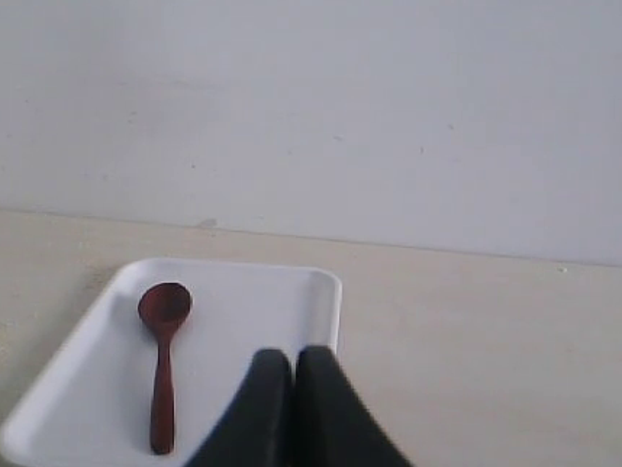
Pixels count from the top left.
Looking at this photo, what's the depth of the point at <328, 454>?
Close to 8.4 centimetres.
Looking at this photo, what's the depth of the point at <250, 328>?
Close to 55.9 centimetres.
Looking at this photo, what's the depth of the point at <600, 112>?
Close to 60.9 centimetres.
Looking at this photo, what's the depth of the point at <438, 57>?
Close to 60.9 centimetres.
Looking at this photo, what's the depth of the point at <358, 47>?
Close to 61.6 centimetres.
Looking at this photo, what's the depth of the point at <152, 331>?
Close to 53.6 centimetres.
